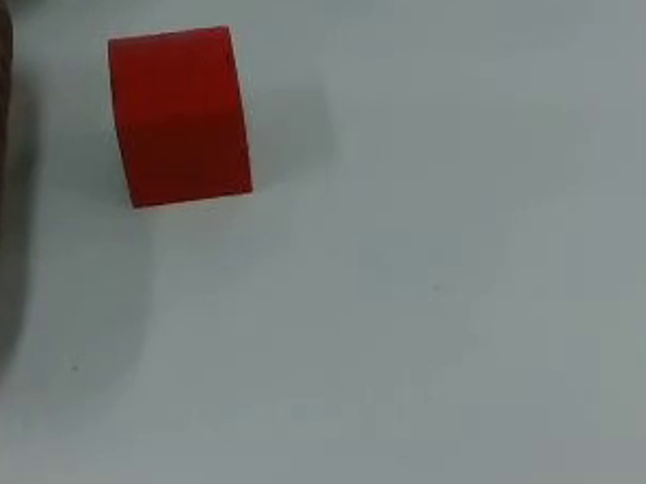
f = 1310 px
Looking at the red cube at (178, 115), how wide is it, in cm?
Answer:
4.8 centimeters
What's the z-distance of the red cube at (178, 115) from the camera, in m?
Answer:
0.493 meters
